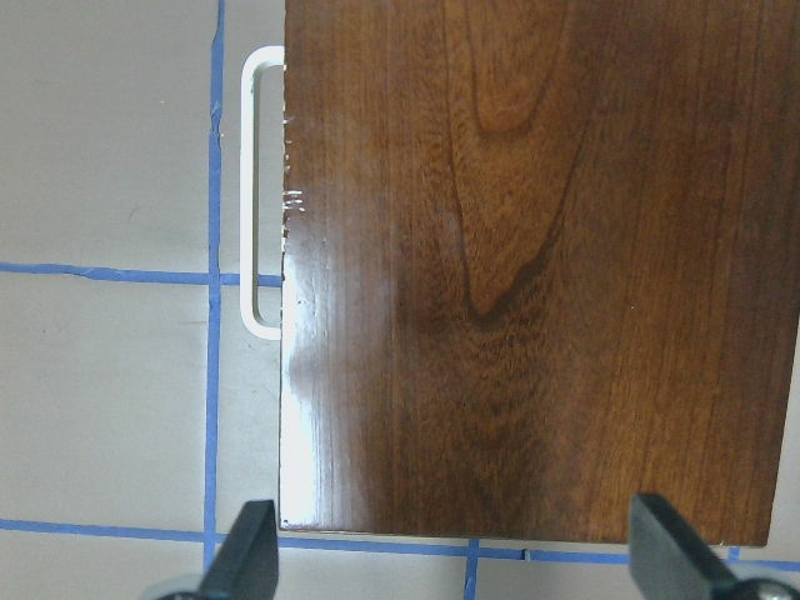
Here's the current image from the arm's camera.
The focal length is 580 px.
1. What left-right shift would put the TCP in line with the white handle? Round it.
9 centimeters left.
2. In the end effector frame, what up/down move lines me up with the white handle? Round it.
17 centimeters up.
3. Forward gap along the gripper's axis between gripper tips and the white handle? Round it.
Roughly 18 centimeters.
